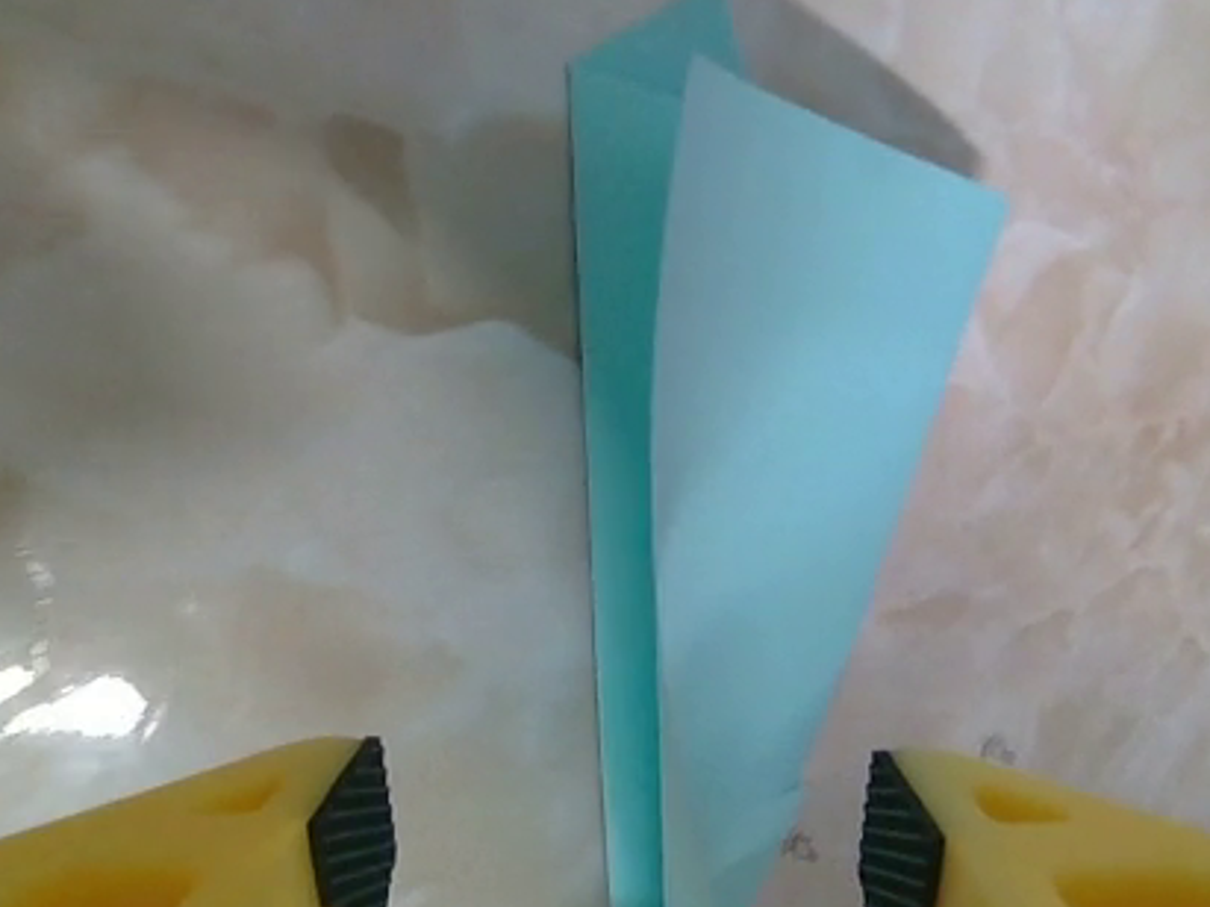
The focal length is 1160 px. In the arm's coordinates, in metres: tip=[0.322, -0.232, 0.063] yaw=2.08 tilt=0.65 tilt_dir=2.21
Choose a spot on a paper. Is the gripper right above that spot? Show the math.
Paper: pixel (778, 266)
Where the gripper would land: (368, 554)
Offset right in the image ~ 0.058 m
Offset up in the image ~ 0.025 m
Image right, in the arm's axes = (cos(yaw), sin(yaw)) = (cos(2.08), sin(2.08)) = (-0.487, 0.873)
Image up, in the arm's axes = (-sin(yaw), cos(yaw)) = (-0.873, -0.487)
Move = offset right * image right + offset up * image up = 0.058 * (-0.487, 0.873) + 0.025 * (-0.873, -0.487) = (-0.050, 0.038) m
Target = tip + move = (0.322, -0.232) + (-0.050, 0.038) = (0.272, -0.194) m
Distance to move = sqrt((-0.050)**2 + 0.038**2) = 0.063 m
Lined up (within 0.02 m)? 0.063 >= 0.02, so no
